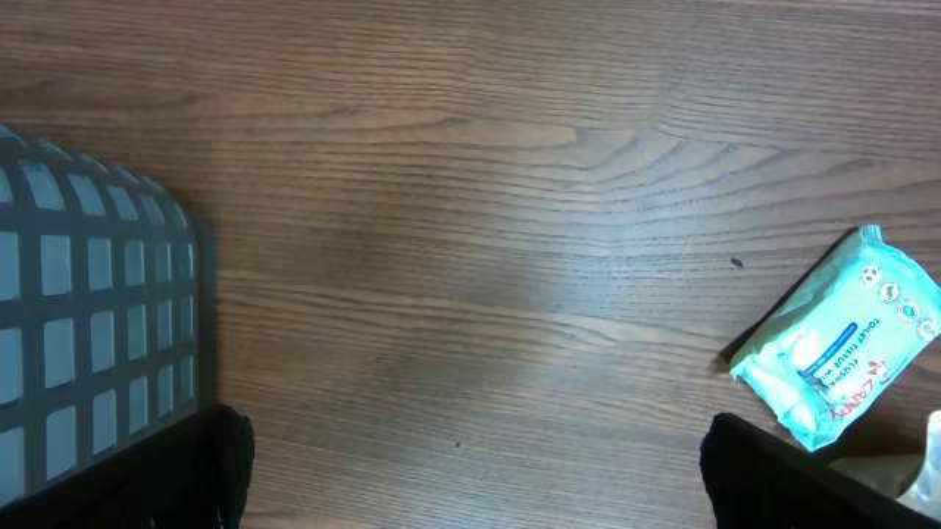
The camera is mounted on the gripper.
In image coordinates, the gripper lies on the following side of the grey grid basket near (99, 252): right.
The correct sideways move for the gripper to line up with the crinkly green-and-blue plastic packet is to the right.
